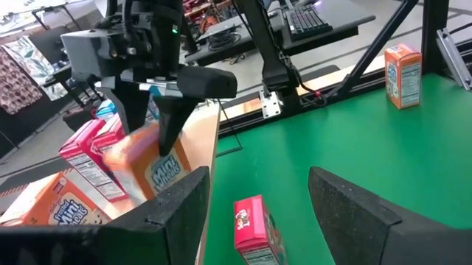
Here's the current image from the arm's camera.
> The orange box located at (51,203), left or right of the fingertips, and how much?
left 21.8 cm
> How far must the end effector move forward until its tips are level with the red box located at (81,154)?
approximately 21.7 cm
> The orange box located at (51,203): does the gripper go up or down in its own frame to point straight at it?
down
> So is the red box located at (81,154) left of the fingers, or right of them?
left
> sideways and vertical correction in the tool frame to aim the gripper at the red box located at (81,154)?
left 23.9 cm, down 8.9 cm
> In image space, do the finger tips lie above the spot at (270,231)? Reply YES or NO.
YES
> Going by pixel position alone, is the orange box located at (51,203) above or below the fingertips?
below
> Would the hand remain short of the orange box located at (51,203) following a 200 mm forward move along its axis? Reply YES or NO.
NO
